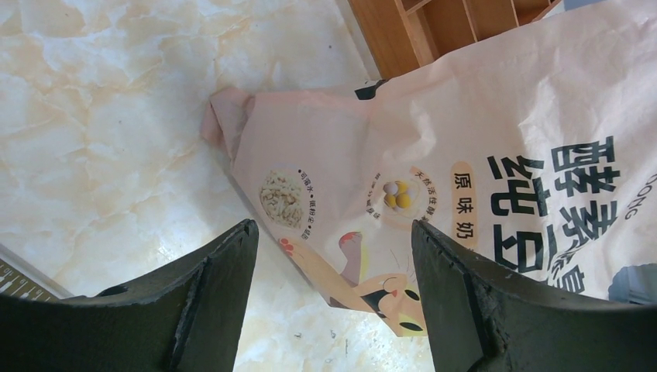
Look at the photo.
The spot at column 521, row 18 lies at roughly 407 mm from the camera.
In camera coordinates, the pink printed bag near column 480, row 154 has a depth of 158 mm.
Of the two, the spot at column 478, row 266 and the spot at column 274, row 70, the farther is the spot at column 274, row 70.
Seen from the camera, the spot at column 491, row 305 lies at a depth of 75 mm.
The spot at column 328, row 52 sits 290 mm from the camera.
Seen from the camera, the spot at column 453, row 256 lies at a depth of 101 mm.
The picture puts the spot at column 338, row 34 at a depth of 295 mm.
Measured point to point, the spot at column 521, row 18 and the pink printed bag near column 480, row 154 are 352 mm apart.
